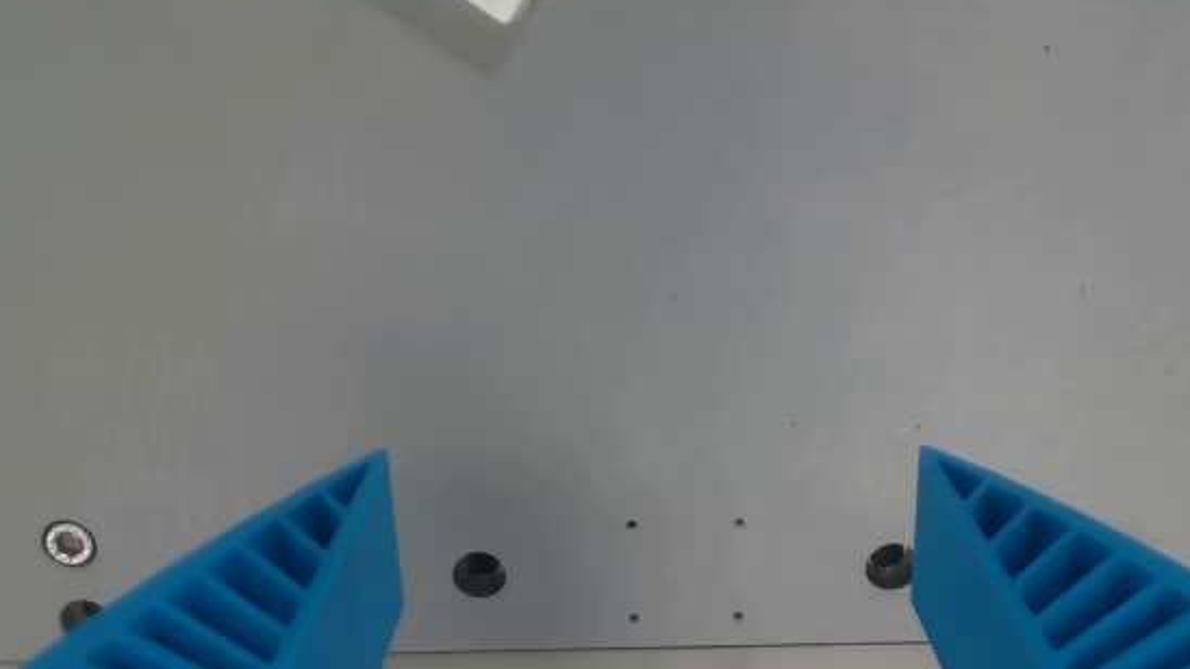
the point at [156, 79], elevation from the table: 0.0 cm
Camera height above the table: 39.0 cm
